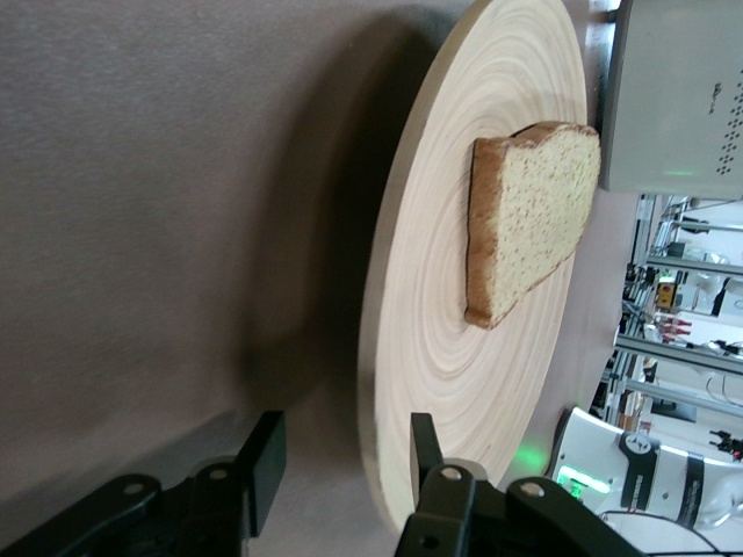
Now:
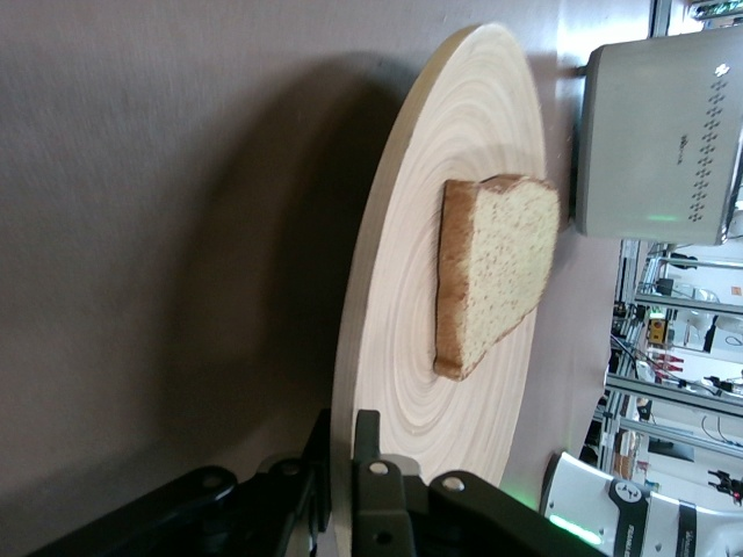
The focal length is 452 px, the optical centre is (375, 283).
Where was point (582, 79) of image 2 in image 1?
[612, 24]
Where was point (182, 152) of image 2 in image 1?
[247, 75]
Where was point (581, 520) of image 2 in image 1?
[591, 470]
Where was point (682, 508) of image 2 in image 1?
[690, 460]
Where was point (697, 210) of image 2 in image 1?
[726, 162]
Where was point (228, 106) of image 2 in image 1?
[287, 29]
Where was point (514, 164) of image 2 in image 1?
[552, 111]
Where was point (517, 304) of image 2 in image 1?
[551, 253]
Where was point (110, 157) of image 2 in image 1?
[183, 75]
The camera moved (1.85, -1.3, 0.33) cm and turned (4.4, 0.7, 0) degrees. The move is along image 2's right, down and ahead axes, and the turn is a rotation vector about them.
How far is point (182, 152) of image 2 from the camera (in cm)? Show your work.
Same point in image 1: (247, 75)
Lens distortion: small
Without the rotation = (247, 75) rotated by (-4.4, -0.7, 0) degrees = (245, 115)
Shift in x = 245 - 182 = 63 px
Pixels from centre = 245 - 375 = -130 px
Depth = (focal length × move right - pixels from centre × move ahead) / shift = (452 × 1.85 - (-130) × 0.33) / 63 = (836.2 - (-42.9)) / 63 = 879.1 / 63 = 14.0 cm
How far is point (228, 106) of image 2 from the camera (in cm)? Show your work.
Same point in image 1: (287, 29)
Lens distortion: small
Without the rotation = (287, 29) rotated by (-4.4, -0.7, 0) degrees = (285, 72)
Shift in x = 285 - 228 = 57 px
Pixels from centre = 285 - 375 = -90 px
Depth = (focal length × move right - pixels from centre × move ahead) / shift = (452 × 1.85 - (-90) × 0.33) / 57 = (836.2 - (-29.7)) / 57 = 865.9 / 57 = 15.2 cm
